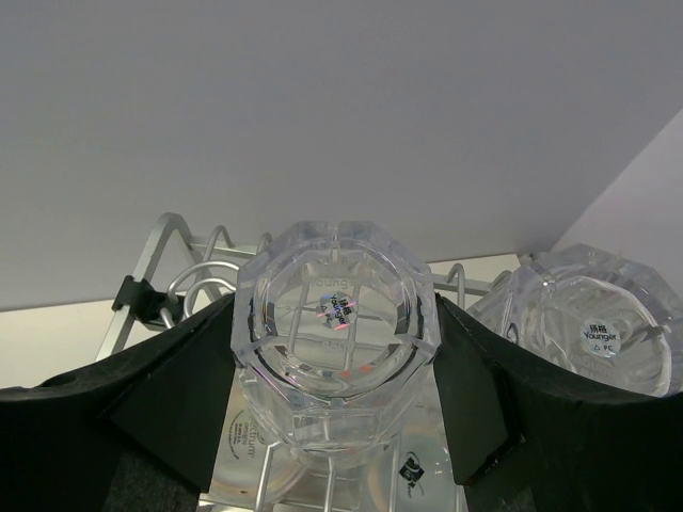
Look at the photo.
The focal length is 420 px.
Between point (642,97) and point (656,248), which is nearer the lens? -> point (642,97)
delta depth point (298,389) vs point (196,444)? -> 4.1 cm
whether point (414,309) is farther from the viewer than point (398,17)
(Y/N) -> N
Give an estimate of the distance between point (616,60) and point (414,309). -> 27.2 cm
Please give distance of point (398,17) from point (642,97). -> 21.5 cm
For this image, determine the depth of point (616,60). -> 28.4 cm
